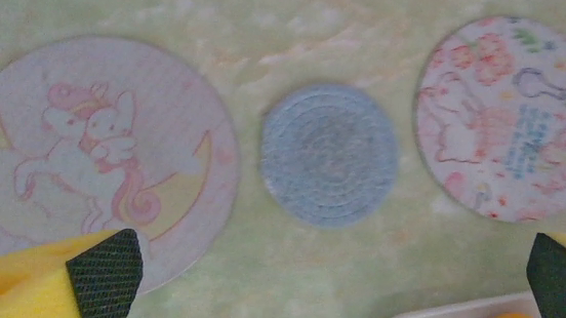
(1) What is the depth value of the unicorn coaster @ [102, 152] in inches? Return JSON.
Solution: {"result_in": 10.8}
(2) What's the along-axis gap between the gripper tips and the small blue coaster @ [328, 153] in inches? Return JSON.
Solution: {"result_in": 7.0}
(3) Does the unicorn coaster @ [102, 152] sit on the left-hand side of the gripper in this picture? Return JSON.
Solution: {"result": true}
